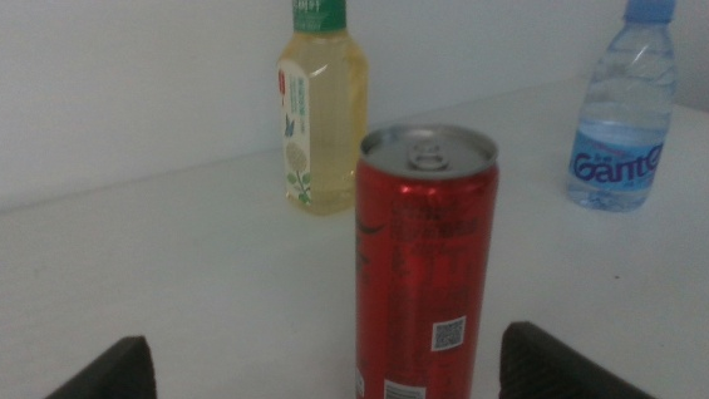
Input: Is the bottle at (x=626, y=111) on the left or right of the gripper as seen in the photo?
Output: right
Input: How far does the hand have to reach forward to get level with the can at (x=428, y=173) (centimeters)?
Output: 9.4 cm
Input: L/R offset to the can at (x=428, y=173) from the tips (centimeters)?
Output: right: 3.7 cm
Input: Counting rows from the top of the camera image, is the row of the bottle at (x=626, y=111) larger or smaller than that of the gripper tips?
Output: smaller
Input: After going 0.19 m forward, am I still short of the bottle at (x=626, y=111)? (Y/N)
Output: Y
